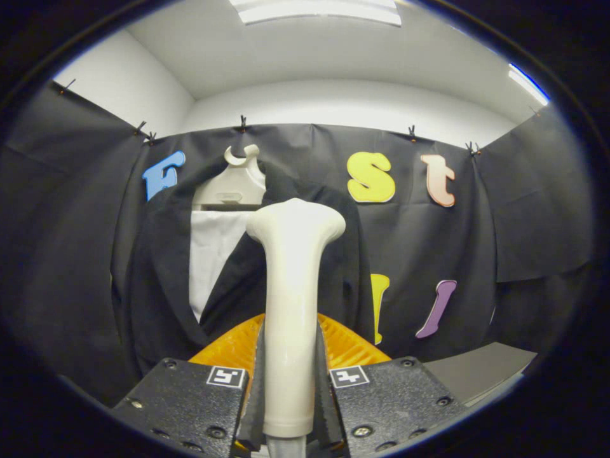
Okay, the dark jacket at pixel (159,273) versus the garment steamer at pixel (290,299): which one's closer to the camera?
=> The garment steamer.
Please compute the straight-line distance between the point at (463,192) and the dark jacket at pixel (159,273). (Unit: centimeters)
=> 109.7 centimeters.
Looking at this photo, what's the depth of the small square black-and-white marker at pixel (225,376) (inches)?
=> 2.1 inches.
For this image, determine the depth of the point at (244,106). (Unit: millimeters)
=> 1387 millimeters.
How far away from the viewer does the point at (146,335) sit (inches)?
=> 7.8 inches.
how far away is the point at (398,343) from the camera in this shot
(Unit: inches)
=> 24.3 inches.
